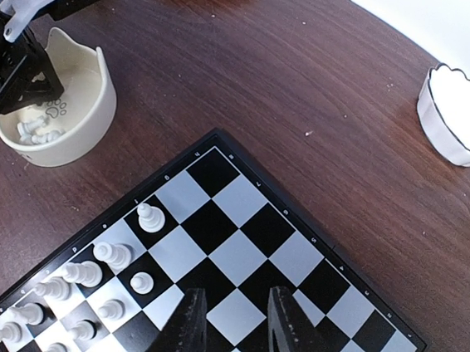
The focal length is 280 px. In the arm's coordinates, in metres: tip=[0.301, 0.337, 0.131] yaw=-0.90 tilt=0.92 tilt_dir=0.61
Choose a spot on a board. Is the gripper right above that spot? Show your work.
Board: at (235, 239)
Where the gripper would land: (226, 297)
Offset right in the image ≈ 0.006 m
Offset up in the image ≈ 0.043 m
Image right, in the arm's axes = (cos(yaw), sin(yaw)) = (cos(-0.90), sin(-0.90)) = (0.622, -0.783)
Image up, in the arm's axes = (-sin(yaw), cos(yaw)) = (0.783, 0.622)
Move = offset right · image right + offset up · image up = 0.006 · (0.622, -0.783) + 0.043 · (0.783, 0.622) = (0.037, 0.022) m
Goal = tip + move = (0.301, 0.337) + (0.037, 0.022) = (0.338, 0.359) m
Distance to move = √(0.037² + 0.022²) = 0.043 m
Lined up (within 0.02 m)? 0.043 ≥ 0.02, so no
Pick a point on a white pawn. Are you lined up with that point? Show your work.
White pawn: at (150, 215)
Where the gripper would land: (226, 297)
Offset right in the image ≈ -0.055 m
Offset up in the image ≈ 0.056 m
Image right, in the arm's axes = (cos(yaw), sin(yaw)) = (cos(-0.90), sin(-0.90)) = (0.622, -0.783)
Image up, in the arm's axes = (-sin(yaw), cos(yaw)) = (0.783, 0.622)
Move = offset right · image right + offset up · image up = -0.055 · (0.622, -0.783) + 0.056 · (0.783, 0.622) = (0.010, 0.078) m
Goal = tip + move = (0.301, 0.337) + (0.010, 0.078) = (0.311, 0.415) m
Distance to move = √(0.010² + 0.078²) = 0.079 m
Lined up (within 0.02 m)? 0.079 ≥ 0.02, so no
